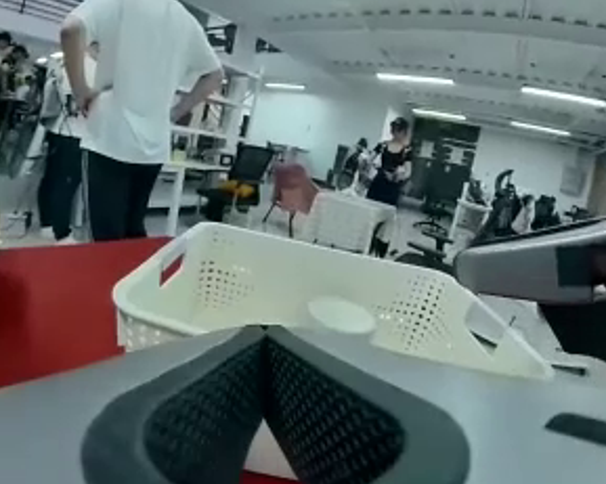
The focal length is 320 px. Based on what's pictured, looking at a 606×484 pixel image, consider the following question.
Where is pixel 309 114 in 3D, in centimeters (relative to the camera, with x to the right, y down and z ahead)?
(14.2, -215.9, 510.0)

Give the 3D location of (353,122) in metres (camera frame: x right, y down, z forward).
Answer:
(0.860, -1.923, 4.937)

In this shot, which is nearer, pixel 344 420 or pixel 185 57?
pixel 344 420

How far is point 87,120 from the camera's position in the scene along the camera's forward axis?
0.924 metres

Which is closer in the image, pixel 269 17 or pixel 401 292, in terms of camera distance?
pixel 401 292

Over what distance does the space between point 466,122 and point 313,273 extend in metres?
5.579

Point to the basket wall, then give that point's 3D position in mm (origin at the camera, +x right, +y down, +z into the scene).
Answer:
(219, 281), at (-117, 59, 444)

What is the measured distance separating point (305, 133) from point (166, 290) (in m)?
5.244

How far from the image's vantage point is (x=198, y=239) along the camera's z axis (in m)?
0.386

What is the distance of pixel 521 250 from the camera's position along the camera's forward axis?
0.140 m

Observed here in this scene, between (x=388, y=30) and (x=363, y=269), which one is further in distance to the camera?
(x=388, y=30)

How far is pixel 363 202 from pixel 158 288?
2748mm

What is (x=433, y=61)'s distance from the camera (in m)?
4.129

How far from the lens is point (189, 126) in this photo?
304.8 centimetres

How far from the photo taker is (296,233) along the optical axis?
147.19 inches

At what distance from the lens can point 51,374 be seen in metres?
0.265

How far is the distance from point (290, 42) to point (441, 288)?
4.875 metres

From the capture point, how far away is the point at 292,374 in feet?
0.318
